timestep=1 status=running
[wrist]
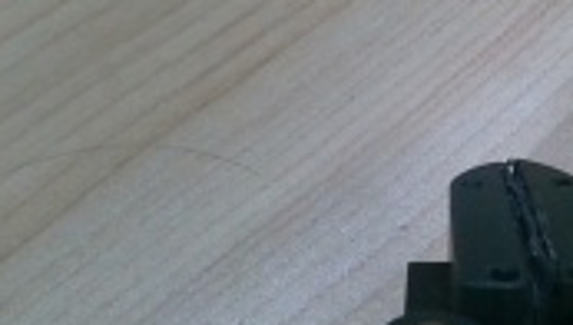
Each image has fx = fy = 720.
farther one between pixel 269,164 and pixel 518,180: pixel 269,164
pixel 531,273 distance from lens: 7.9 cm
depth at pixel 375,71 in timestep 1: 14.4 cm
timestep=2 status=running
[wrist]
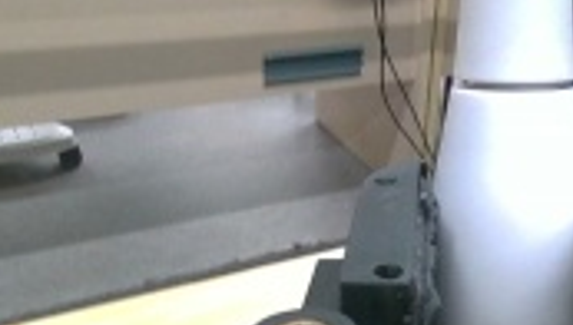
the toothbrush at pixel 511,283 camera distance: 8.9 cm
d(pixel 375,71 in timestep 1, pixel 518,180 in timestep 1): 5.3 cm
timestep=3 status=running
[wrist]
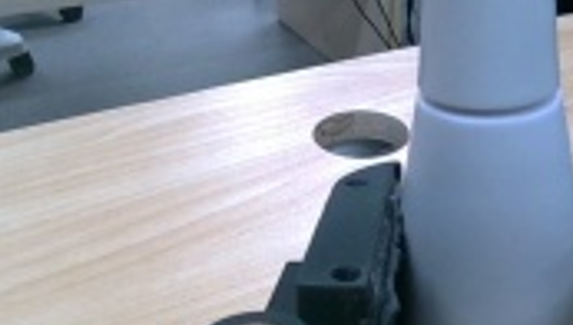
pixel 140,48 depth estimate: 190.9 cm
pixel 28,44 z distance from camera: 194.1 cm
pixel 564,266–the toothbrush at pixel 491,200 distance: 1.4 cm
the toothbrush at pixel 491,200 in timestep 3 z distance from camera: 8.2 cm
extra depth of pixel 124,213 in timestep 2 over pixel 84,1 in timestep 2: 39.5 cm
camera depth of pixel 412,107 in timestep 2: 156.9 cm
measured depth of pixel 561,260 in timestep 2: 8.9 cm
